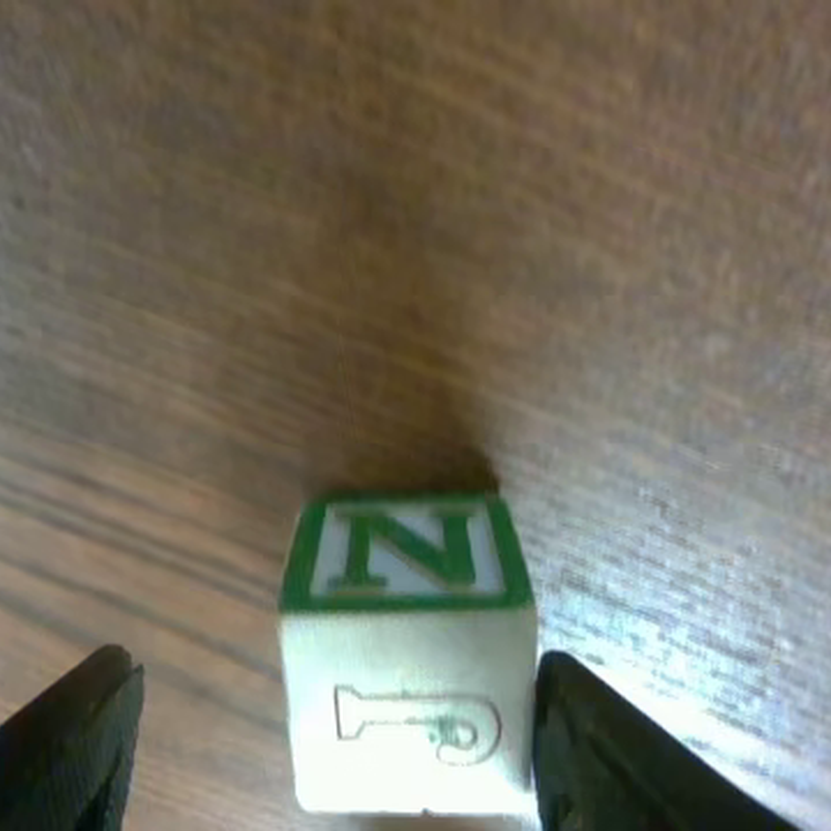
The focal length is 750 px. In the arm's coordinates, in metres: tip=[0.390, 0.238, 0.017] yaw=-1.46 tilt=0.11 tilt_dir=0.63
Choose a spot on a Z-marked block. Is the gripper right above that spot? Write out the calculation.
Z-marked block: at (407, 592)
Spot straight below the gripper: (328, 688)
Offset right in the picture ≈ 0.010 m
Offset up in the picture ≈ 0.014 m
Picture right, in the arm's axes = (cos(yaw), sin(yaw)) = (cos(-1.46), sin(-1.46)) = (0.111, -0.994)
Picture up, in the arm's axes = (-sin(yaw), cos(yaw)) = (0.994, 0.111)
Move = offset right × picture right + offset up × picture up = 0.010 × (0.111, -0.994) + 0.014 × (0.994, 0.111) = (0.015, -0.008) m
Goal = tip + move = (0.390, 0.238) + (0.015, -0.008) = (0.405, 0.230) m
Length of the move = √(0.015² + (-0.008)²) = 0.017 m
Lined up (within 0.02 m)? 0.017 < 0.02, so yes
